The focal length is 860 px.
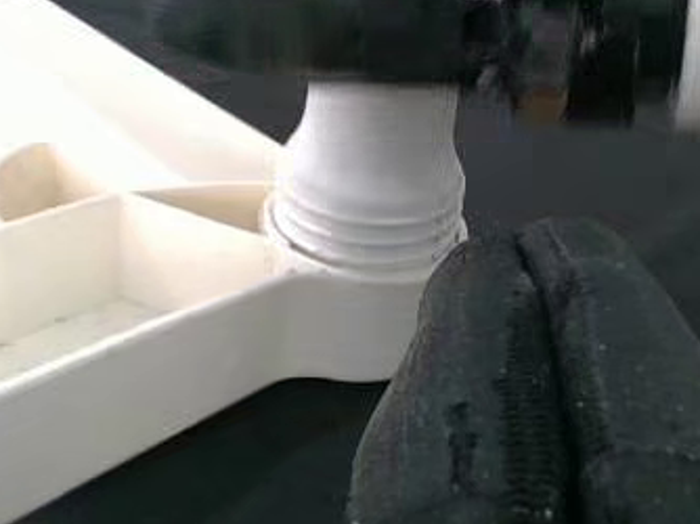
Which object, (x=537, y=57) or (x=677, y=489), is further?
(x=537, y=57)

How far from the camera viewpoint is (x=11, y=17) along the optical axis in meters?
0.36

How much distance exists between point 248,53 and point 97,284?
0.296 feet

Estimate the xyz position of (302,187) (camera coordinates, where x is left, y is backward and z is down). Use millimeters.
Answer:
(11, -215, -18)

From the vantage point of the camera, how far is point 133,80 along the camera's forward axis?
0.989 ft

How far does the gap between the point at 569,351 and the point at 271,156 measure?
195mm

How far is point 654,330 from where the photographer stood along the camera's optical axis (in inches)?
2.76

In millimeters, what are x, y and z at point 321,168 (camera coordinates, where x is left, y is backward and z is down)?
(6, -210, -22)

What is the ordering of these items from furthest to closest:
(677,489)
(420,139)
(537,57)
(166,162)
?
1. (166,162)
2. (420,139)
3. (537,57)
4. (677,489)

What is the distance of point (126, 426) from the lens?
20.9cm

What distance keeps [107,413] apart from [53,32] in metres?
0.19

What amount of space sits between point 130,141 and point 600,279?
25.4 cm

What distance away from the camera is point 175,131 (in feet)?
0.95

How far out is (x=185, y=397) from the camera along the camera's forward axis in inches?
8.50

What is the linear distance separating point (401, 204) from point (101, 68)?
0.15 metres

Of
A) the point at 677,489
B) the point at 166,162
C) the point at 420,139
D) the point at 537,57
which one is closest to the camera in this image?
the point at 677,489

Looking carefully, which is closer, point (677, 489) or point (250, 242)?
point (677, 489)

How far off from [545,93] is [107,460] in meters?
0.13

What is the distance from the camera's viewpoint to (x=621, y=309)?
2.84 inches

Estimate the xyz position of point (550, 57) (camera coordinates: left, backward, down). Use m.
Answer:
(-0.037, -0.154, -0.038)

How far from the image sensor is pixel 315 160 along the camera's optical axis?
0.21m

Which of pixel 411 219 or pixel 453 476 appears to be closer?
pixel 453 476

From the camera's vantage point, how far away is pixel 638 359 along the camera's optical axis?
0.219 feet
